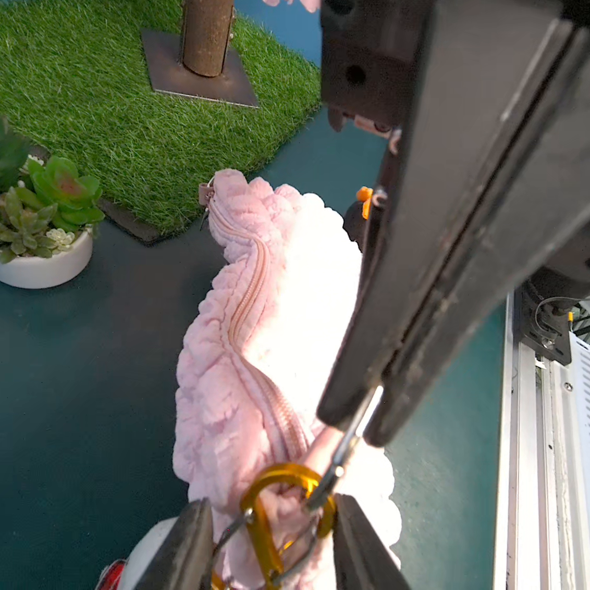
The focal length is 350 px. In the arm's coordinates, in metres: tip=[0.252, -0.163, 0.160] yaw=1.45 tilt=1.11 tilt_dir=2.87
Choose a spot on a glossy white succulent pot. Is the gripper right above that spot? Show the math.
Glossy white succulent pot: at (27, 271)
Spot straight below the gripper: (202, 536)
Gap right in the picture ≈ -0.138 m
Gap up in the picture ≈ 0.137 m
Picture right, in the arm's axes = (cos(yaw), sin(yaw)) = (cos(1.45), sin(1.45)) = (0.121, 0.993)
Picture up, in the arm's axes = (-sin(yaw), cos(yaw)) = (-0.993, 0.121)
Move = gap right * picture right + gap up * picture up = -0.138 * (0.121, 0.993) + 0.137 * (-0.993, 0.121) = (-0.153, -0.120) m
Goal = tip + move = (0.252, -0.163) + (-0.153, -0.120) = (0.099, -0.283) m
Distance to move = sqrt((-0.153)^2 + (-0.120)^2) = 0.194 m
Lined up (within 0.02 m)? 0.194 >= 0.02, so no
